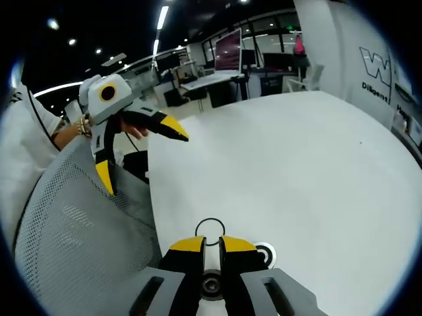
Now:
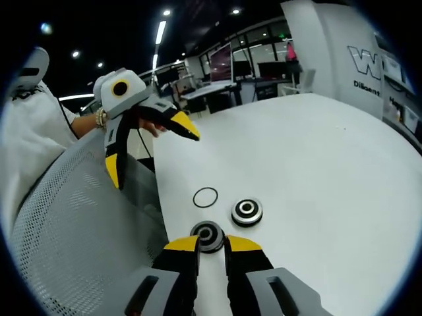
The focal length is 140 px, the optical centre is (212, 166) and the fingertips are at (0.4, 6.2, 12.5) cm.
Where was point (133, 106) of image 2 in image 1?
[119, 112]
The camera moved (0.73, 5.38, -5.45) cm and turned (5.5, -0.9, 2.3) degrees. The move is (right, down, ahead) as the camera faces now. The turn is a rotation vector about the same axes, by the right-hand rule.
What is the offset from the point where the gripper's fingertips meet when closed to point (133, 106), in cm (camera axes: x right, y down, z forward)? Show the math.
Same point in image 1: (119, 112)
Lens distortion: too large to triangulate
Depth by eye ≈ 19.1 cm
Right of the camera ≈ -13.3 cm
Down from the camera ≈ -10.0 cm
Offset = (right, down, depth) - fingertips = (-13.3, -10.0, 19.1) - (0.4, 6.2, 12.5) = (-13.7, -16.2, 6.6) cm
If I closed now, would that point be between the fingertips? no
